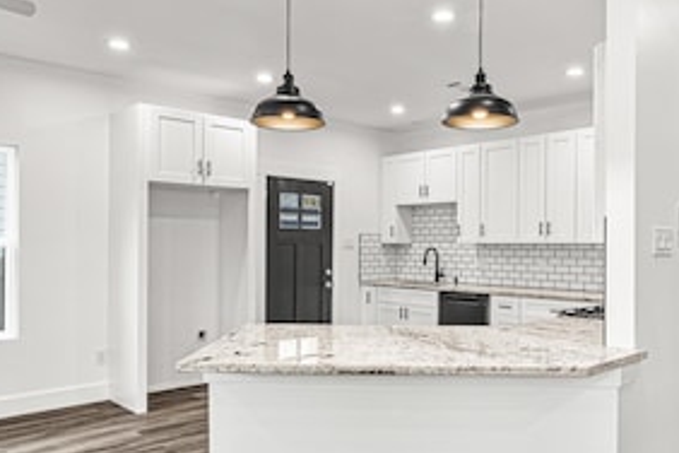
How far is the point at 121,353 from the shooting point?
17.5ft

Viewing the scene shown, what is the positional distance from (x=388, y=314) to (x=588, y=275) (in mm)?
2162

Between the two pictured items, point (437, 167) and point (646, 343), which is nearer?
point (646, 343)

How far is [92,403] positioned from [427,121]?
4.38 meters

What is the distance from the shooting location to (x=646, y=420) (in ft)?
8.94

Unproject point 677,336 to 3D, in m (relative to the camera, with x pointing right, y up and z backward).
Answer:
(1.60, -0.52, -2.98)

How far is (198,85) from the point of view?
5.81m

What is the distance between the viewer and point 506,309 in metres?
5.98

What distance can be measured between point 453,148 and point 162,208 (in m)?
2.98

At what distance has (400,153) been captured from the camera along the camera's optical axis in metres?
7.69

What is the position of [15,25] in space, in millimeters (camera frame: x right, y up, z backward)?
(-2065, 1286, -4354)

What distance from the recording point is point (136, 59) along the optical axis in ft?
16.6

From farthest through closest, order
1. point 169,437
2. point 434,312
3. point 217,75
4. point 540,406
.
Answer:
point 434,312 > point 217,75 > point 169,437 > point 540,406

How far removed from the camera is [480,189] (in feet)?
21.3

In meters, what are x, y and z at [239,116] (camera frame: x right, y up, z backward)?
(-0.95, 1.05, -6.40)

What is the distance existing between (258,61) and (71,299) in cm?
241

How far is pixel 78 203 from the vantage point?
5.37m

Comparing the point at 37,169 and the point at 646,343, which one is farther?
the point at 37,169

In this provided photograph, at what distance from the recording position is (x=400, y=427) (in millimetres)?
2528

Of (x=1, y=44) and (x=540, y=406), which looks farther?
(x=1, y=44)

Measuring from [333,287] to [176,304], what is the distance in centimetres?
177

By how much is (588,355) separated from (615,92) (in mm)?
1107

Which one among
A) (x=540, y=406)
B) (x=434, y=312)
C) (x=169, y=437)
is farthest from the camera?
(x=434, y=312)
